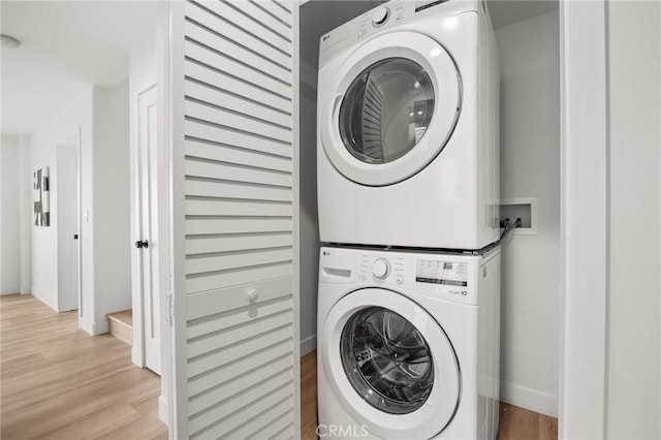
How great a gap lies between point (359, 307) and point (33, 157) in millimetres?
5363

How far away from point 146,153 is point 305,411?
195 centimetres

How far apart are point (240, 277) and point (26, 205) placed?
5.36 m

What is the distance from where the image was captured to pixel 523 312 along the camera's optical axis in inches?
66.1

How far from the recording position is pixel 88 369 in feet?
7.37

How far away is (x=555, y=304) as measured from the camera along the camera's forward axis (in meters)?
1.59

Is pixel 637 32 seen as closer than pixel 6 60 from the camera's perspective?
Yes

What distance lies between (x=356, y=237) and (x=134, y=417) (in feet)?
5.33

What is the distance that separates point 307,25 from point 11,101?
3.45 metres

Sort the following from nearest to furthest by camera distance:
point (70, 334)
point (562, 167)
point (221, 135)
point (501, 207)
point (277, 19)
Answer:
1. point (562, 167)
2. point (221, 135)
3. point (277, 19)
4. point (501, 207)
5. point (70, 334)

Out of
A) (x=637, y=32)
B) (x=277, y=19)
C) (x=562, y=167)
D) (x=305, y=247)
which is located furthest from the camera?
(x=305, y=247)

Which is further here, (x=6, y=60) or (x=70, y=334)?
(x=70, y=334)

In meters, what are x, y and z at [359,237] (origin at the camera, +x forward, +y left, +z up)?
(1.22, -0.12, -0.07)

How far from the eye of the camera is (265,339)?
1.08m

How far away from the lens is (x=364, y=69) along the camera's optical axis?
1.21 metres

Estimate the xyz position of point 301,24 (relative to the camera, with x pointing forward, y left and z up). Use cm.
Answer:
(171, 16, 107)

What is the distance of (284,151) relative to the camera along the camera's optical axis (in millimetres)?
1162

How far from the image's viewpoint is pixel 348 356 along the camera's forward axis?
1246 mm

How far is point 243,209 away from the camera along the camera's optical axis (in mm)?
1009

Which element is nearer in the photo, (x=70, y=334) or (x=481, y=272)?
(x=481, y=272)

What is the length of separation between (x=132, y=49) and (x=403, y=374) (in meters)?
2.74

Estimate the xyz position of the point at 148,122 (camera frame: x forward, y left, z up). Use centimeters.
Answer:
(217, 127, 68)

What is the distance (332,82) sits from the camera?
1.28 m
